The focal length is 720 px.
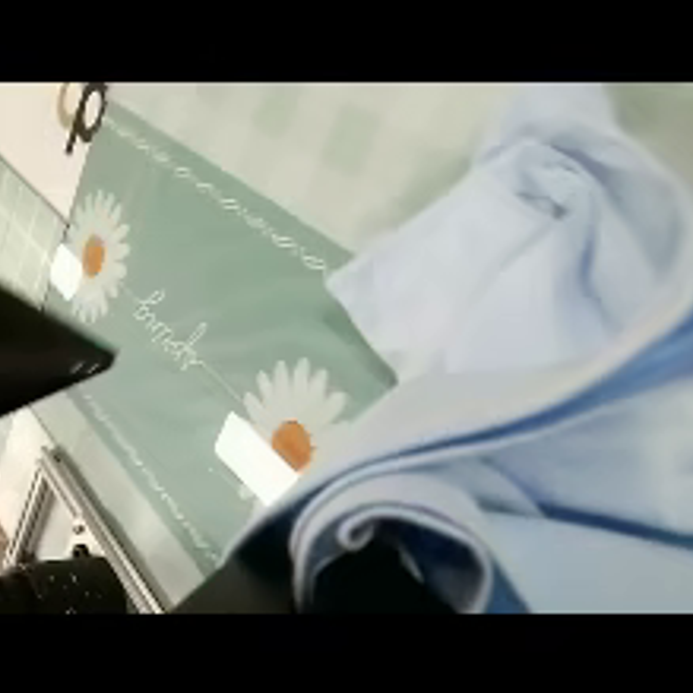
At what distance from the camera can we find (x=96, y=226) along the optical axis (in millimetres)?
668

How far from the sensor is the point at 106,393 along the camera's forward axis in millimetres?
639

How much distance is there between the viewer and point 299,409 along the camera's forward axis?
0.472 meters

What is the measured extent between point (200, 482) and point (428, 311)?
23.9 centimetres

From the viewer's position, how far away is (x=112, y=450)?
62.7 centimetres

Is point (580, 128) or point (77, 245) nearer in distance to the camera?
point (580, 128)

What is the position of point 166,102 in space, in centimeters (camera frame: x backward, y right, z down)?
(-60.0, -14.8, -20.0)

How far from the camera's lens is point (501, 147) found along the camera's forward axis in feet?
1.254

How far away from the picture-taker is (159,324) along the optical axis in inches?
23.10

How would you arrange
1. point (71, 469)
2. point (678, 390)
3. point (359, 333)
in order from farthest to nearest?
point (71, 469) → point (359, 333) → point (678, 390)

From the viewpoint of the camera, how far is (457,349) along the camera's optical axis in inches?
15.13

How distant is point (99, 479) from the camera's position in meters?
0.637

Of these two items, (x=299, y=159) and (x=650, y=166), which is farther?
(x=299, y=159)

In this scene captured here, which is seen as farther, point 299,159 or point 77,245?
point 77,245

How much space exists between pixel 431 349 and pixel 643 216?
121 mm

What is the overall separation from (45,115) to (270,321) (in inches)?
16.83

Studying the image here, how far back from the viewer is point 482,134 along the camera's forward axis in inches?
15.59

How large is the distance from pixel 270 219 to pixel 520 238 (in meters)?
0.197

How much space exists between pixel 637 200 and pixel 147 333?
0.399m

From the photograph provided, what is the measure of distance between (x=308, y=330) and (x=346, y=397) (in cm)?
5.5

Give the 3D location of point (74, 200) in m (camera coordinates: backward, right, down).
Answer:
(-0.699, -0.264, -0.142)

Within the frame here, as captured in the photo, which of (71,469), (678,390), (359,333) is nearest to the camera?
(678,390)

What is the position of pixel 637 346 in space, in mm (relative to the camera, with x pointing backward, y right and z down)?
(-328, 127, 0)
